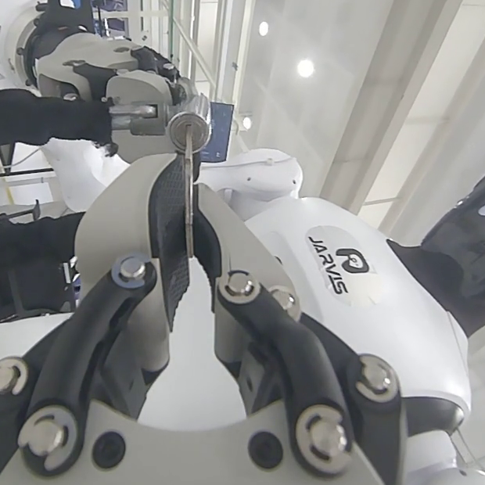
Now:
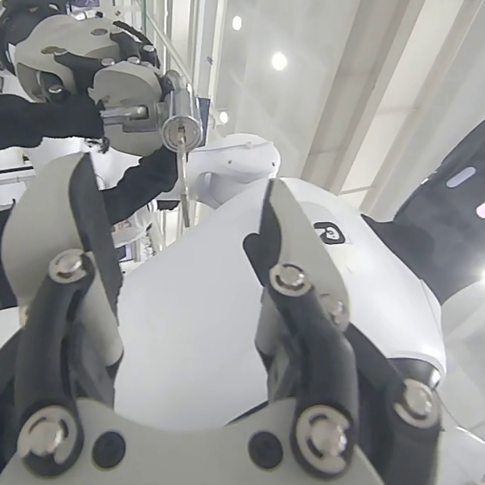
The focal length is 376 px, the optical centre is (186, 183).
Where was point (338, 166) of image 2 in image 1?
[362, 176]
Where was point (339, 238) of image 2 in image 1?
[363, 266]
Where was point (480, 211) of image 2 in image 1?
out of view
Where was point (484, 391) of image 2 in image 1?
out of view
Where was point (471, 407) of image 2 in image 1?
out of view
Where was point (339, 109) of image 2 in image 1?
[366, 118]
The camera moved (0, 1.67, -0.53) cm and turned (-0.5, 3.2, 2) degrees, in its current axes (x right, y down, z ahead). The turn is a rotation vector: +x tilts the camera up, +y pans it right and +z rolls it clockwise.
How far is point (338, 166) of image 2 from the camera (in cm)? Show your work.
Same point in image 1: (362, 176)
Lens distortion: small
Without the rotation = (362, 176) rotated by (0.5, -3.2, -2) degrees = (337, 167)
Disparity in x = 337 - 338 = -1 px, too small to triangulate
Estimated depth: about 504.0 cm
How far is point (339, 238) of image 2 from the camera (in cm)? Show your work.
Same point in image 1: (363, 266)
Lens distortion: small
Without the rotation = (363, 266) rotated by (0.5, -3.2, -2) degrees = (340, 255)
Disparity in y = 255 - 238 = 17 px
Pixels from centre = 255 - 183 = 72 px
Depth = (focal length * move down - pixels from centre * move ahead) / disparity = (376 * 1.67 - 72 * (-0.53)) / 17 = (627.92 - (-38.16)) / 17 = 666.08 / 17 = 39.2 cm
